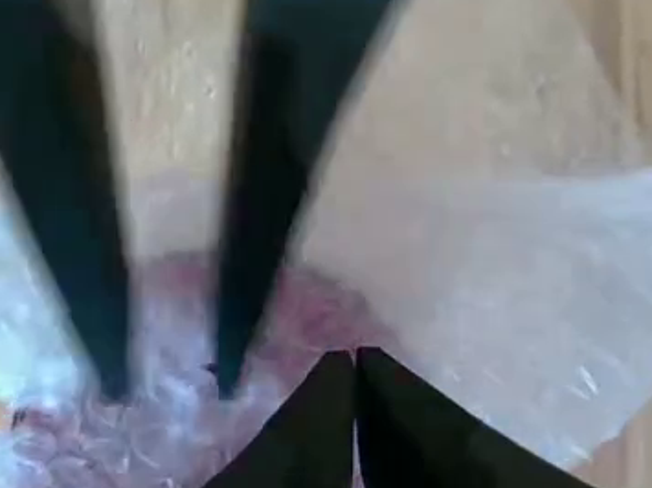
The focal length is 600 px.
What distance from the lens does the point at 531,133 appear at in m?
0.23

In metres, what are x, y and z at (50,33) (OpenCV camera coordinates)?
(-0.031, -0.024, 0.068)

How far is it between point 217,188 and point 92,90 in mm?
148

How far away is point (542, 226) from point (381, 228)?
6.0 cm

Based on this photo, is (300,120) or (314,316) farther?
(314,316)

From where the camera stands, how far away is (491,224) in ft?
0.74

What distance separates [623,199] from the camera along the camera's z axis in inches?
8.93

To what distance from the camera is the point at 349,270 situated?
0.22 meters

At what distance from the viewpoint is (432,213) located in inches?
8.86

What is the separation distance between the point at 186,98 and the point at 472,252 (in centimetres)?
12.2

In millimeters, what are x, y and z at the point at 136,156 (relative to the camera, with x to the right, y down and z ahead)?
(-71, -33, 223)

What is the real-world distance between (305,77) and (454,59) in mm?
166

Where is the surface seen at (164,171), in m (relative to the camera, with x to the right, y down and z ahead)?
(-0.061, -0.027, 0.223)

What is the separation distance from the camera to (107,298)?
81mm

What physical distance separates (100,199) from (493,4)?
0.647 ft

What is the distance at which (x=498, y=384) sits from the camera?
0.730ft

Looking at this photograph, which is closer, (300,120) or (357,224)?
(300,120)

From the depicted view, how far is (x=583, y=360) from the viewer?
0.22m

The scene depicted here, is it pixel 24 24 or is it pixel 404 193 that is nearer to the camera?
pixel 24 24

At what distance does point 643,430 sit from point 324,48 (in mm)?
212

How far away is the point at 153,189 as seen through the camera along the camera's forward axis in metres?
0.22
